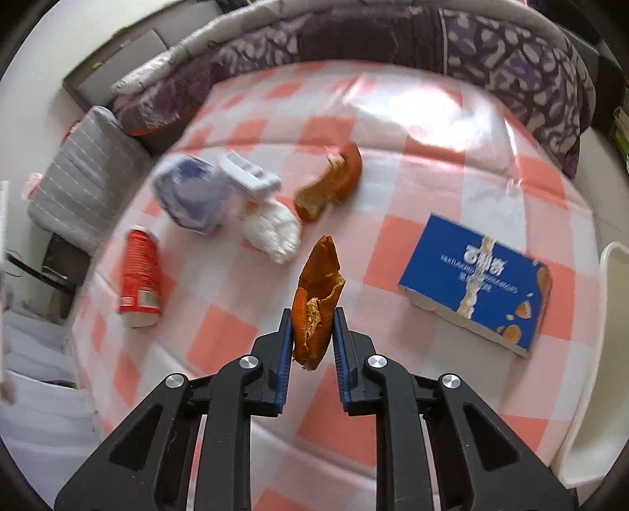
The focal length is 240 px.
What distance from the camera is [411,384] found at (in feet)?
0.21

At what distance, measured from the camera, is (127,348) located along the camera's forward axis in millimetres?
199

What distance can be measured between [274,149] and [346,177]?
0.364 ft

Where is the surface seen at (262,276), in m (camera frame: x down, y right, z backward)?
(0.015, -0.040, -0.185)

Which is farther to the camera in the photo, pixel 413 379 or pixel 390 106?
pixel 390 106

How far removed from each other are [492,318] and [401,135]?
17.6cm

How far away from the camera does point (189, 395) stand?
0.06 m

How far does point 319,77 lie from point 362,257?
31.1 centimetres

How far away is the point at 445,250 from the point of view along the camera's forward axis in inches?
5.17

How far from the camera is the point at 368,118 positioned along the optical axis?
0.22 m

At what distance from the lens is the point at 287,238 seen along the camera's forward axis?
0.544 ft

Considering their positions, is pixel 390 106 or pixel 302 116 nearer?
pixel 390 106

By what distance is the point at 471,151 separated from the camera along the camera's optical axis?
0.557ft

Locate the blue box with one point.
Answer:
[476, 279]

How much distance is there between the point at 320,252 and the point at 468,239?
0.09 metres

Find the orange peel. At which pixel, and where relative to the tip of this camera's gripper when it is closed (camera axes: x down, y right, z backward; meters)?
[317,298], offset (-0.017, 0.000, 0.013)

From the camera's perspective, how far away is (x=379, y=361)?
0.07 metres

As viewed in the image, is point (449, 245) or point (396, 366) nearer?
point (396, 366)

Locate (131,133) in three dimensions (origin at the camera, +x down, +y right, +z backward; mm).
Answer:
(-619, -918, -830)
